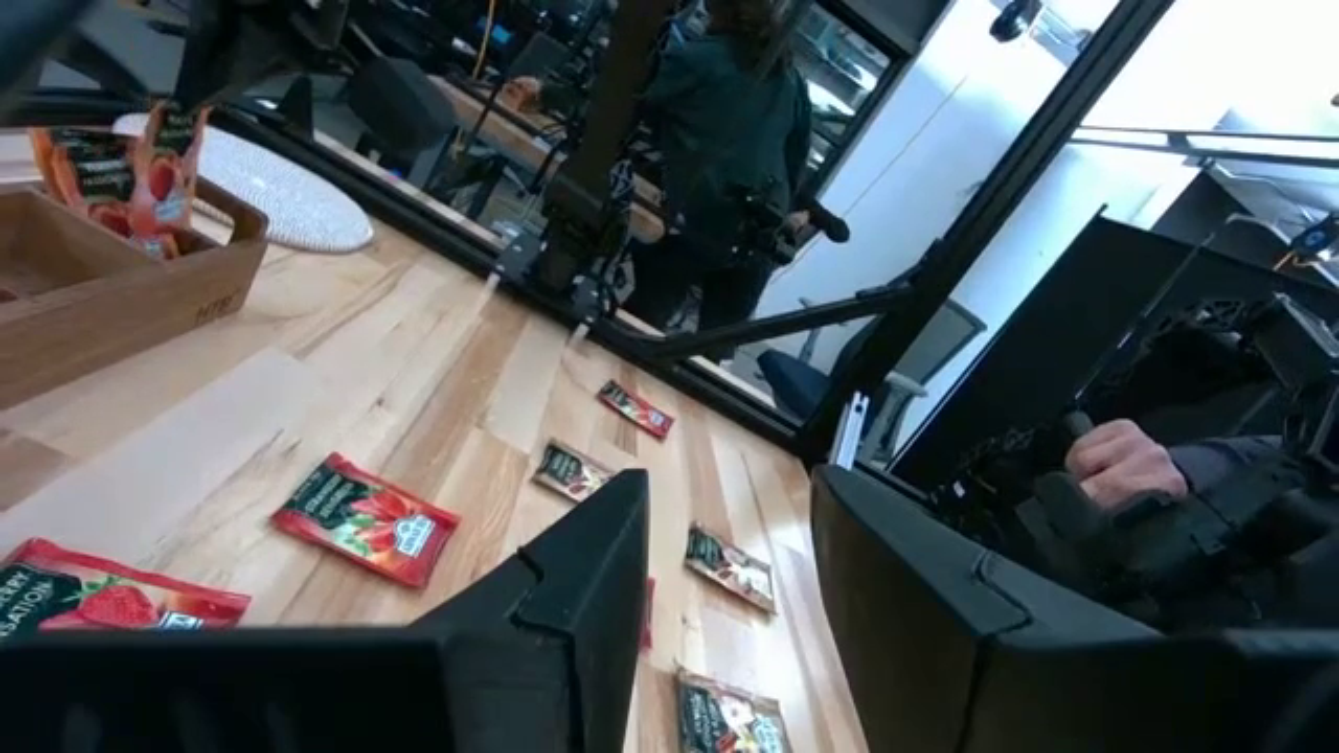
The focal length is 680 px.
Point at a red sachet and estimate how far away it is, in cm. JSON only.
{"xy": [346, 511], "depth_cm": 32.9}
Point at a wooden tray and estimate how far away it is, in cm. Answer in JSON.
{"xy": [99, 302], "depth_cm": 29.4}
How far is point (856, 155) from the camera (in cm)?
361.9
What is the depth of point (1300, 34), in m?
2.652
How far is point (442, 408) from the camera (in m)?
0.462
